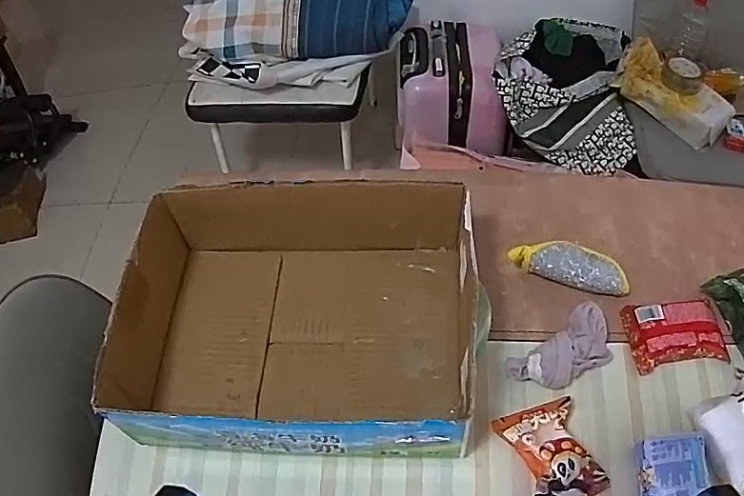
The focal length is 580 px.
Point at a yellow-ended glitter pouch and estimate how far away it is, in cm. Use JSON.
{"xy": [574, 266], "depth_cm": 62.0}
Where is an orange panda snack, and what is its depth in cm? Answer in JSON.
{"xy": [556, 449], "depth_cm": 51.9}
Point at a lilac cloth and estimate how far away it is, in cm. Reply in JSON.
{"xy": [564, 351], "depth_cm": 56.0}
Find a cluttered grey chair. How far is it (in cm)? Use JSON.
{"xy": [716, 89], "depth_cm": 119.6}
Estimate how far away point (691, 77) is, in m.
1.12
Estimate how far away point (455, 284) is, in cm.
63.4
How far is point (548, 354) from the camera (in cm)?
56.2
